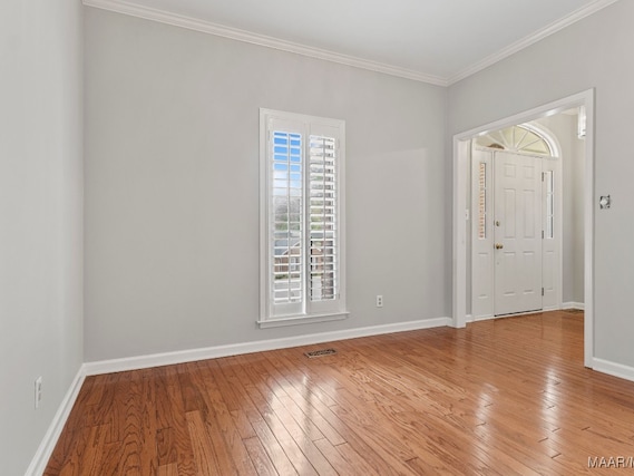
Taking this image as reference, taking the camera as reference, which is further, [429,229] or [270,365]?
[429,229]

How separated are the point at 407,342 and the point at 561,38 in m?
3.16

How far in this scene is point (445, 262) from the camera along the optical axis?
449 centimetres

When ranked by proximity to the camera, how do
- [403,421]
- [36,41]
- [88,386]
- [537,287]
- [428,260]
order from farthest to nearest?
[537,287] > [428,260] > [88,386] > [403,421] > [36,41]

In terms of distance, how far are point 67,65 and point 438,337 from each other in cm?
406

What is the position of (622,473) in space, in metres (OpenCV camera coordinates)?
(1.40, 1.08, 1.71)

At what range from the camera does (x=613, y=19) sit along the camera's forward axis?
2929mm

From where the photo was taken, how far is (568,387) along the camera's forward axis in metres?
2.67

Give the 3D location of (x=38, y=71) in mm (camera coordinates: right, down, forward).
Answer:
(-1336, -795, 1665)

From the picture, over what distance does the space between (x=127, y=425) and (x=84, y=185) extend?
6.03ft

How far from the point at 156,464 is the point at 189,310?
1551 millimetres

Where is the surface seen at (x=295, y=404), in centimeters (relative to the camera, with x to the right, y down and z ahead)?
(-14, 109, 236)

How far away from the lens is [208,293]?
3.21m

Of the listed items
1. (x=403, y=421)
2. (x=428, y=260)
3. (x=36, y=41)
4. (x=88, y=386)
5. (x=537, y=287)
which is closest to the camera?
(x=36, y=41)

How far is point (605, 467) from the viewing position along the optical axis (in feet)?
5.73

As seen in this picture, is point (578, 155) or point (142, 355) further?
point (578, 155)

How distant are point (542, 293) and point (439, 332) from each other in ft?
7.26

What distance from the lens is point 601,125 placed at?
3.01 metres

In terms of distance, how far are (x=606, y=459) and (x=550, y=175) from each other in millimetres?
4687

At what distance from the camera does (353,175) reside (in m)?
3.92

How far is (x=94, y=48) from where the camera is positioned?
282 centimetres

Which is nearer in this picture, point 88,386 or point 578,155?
point 88,386

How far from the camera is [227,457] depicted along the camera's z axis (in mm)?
1774
